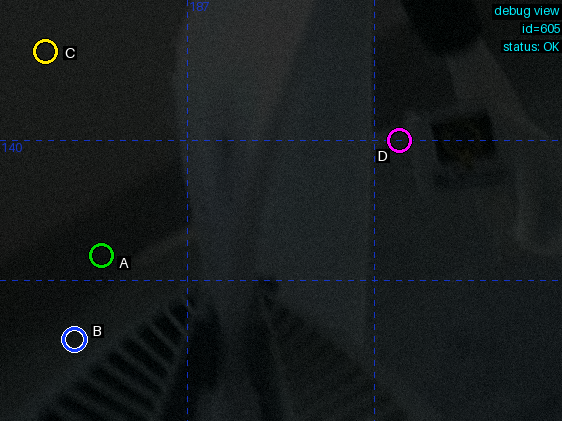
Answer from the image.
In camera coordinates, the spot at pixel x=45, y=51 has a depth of 456 mm.
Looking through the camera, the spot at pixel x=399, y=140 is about 452 mm away.
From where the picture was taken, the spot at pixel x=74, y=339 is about 472 mm away.
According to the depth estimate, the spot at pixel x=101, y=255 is 533 mm from the camera.
